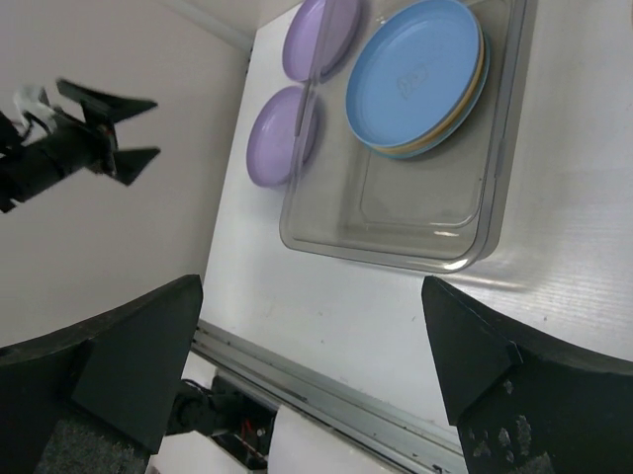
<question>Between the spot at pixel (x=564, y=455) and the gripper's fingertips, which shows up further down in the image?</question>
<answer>The spot at pixel (x=564, y=455)</answer>
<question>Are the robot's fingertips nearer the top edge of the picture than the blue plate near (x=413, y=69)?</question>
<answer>No</answer>
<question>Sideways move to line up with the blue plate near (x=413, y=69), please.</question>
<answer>Right 0.119m</answer>
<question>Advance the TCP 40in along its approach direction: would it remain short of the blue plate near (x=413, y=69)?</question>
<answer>No</answer>
